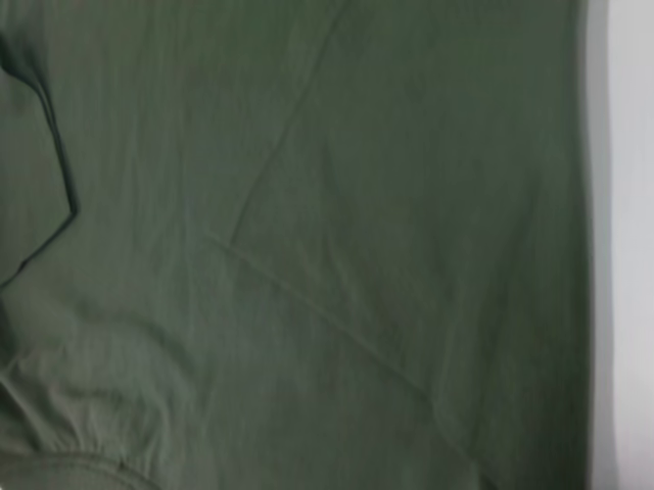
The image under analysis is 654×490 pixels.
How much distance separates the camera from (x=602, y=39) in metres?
0.194

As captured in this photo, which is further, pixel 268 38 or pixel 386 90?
pixel 268 38

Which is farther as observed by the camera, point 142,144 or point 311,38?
point 142,144

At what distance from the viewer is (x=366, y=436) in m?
0.230

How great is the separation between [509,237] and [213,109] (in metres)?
0.169

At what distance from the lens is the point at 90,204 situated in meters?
0.370

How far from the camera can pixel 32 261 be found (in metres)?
0.405

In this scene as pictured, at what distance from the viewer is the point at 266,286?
0.271 m

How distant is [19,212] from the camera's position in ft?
1.377

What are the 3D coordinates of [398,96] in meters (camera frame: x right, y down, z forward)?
(0.025, -0.058, 0.239)

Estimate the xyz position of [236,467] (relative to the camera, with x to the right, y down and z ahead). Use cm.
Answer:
(-4.2, 9.6, 27.0)

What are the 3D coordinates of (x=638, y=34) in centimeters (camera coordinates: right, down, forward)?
(9.2, -6.4, 18.8)

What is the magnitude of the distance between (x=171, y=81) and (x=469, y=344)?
21.8 cm

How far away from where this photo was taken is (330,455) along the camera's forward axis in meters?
0.240

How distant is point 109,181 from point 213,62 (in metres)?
0.099

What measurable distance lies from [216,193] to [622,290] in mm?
187

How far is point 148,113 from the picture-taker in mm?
342

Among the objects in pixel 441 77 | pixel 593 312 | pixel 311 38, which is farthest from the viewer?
pixel 311 38

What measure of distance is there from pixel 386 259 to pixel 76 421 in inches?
8.91

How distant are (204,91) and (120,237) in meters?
0.097

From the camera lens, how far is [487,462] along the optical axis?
201mm

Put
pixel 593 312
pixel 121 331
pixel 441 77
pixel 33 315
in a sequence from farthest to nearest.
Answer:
pixel 33 315 > pixel 121 331 > pixel 441 77 > pixel 593 312

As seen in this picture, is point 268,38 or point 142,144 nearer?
point 268,38
